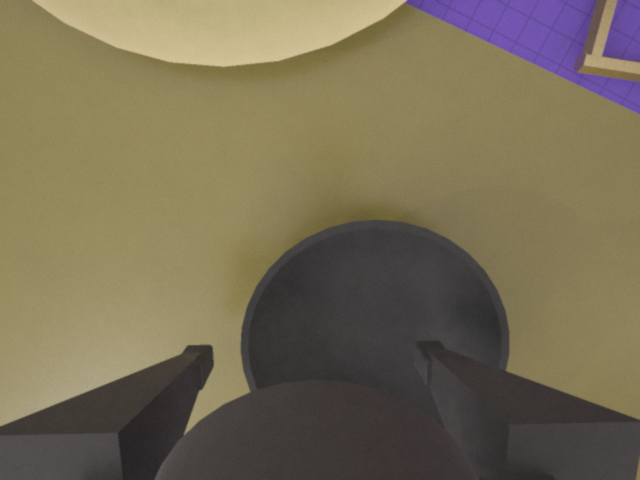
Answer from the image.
Guess how far the bowl at (370, 310) is from the lens. (in inches) Roughly is fine. Number only. 7
So how far away from us is point (301, 204) in this picture (inches)? Roughly is fine. Number only. 7
Need depth of point (613, 235) from the camera. (in inches) Roughly is fine. Number only. 7
In this picture, how far from the camera is point (496, 156) (inches)? Roughly is fine. Number only. 6
Judging from the image, how far is the bowl at (370, 310) from point (496, 156) (inches)? Roughly is fine. Number only. 3
